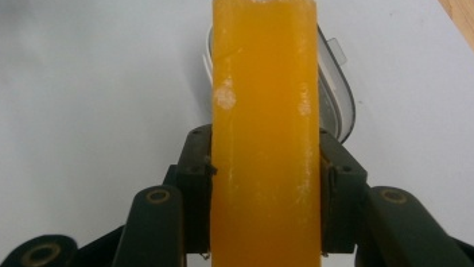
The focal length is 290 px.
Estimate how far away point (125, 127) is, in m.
0.244
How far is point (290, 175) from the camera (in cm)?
8.1
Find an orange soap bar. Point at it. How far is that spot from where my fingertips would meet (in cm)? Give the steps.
Where the fingertips would meet: at (255, 149), depth ≈ 11.2 cm
Orange soap bar: at (265, 161), depth ≈ 8.2 cm
Forward = object depth - fingertip depth = 8.2 - 11.2 = -3.0 cm
Right of the fingertips ≈ 0.1 cm
Down from the fingertips ≈ 0.2 cm
Straight-line distance = √(forward² + right² + down²) = √((-3.0)² + 0.1² + 0.2²) = 3.0 cm
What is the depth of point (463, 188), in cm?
25.0
